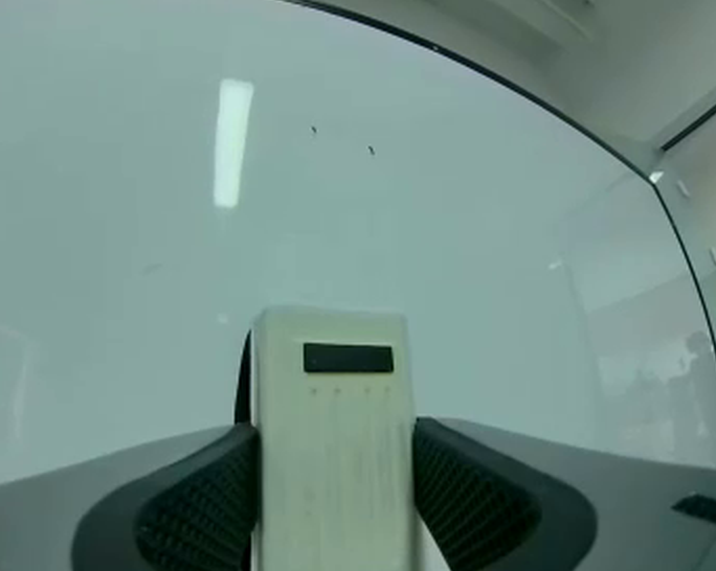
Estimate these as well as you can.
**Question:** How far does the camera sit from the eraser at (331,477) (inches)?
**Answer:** around 3.4 in

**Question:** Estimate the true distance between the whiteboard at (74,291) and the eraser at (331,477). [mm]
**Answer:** around 127 mm

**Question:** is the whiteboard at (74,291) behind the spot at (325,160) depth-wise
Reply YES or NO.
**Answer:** NO

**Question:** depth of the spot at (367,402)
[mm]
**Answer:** around 97 mm

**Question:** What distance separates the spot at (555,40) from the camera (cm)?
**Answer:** around 156.0 cm

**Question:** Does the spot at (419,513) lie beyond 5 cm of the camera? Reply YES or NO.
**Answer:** YES

